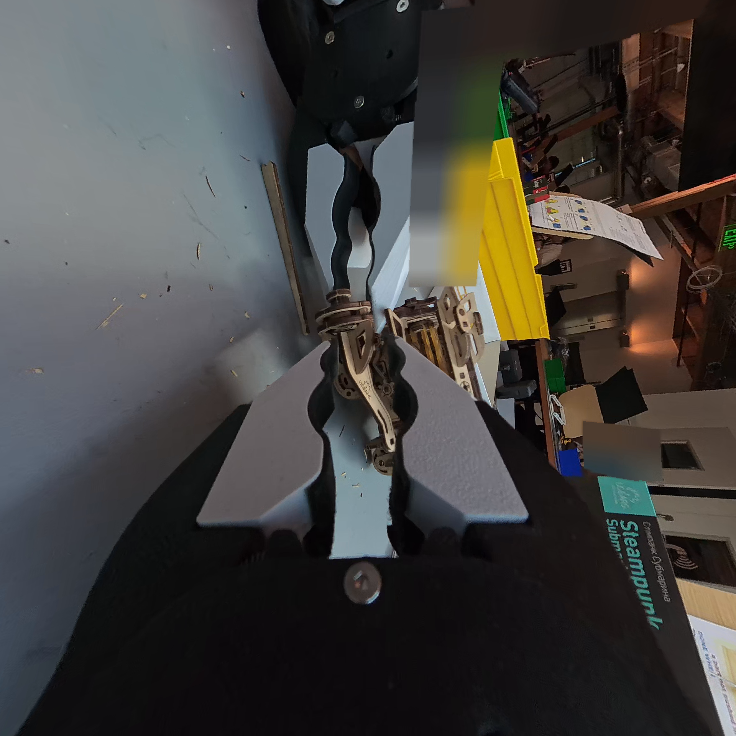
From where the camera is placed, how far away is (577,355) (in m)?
3.09

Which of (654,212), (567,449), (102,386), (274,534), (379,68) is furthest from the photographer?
(654,212)

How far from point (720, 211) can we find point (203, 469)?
680.3 centimetres

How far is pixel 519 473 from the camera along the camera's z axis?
0.238ft

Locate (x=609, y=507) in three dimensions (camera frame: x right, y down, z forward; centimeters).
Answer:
(24.6, 14.3, 31.5)

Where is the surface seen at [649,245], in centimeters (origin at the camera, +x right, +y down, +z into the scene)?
(98.1, -42.6, 107.4)

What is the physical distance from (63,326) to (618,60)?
25.029 ft

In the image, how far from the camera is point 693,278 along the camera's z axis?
4.86 metres

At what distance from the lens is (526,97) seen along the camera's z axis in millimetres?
737

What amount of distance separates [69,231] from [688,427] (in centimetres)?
580.9

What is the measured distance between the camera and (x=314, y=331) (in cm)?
19.0

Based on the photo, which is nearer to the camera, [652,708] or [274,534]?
[652,708]

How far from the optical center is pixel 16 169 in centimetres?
9.1

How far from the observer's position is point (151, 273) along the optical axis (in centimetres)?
11.8

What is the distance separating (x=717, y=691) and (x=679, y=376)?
660.3cm

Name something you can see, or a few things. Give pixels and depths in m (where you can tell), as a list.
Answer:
- larger wooden model [438, 338]: 0.173 m
- wooden strip [285, 247]: 0.175 m
- yellow bin [513, 258]: 0.462 m
- white box [398, 258]

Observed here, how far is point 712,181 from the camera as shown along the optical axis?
3.86 meters

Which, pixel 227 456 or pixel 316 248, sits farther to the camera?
pixel 316 248
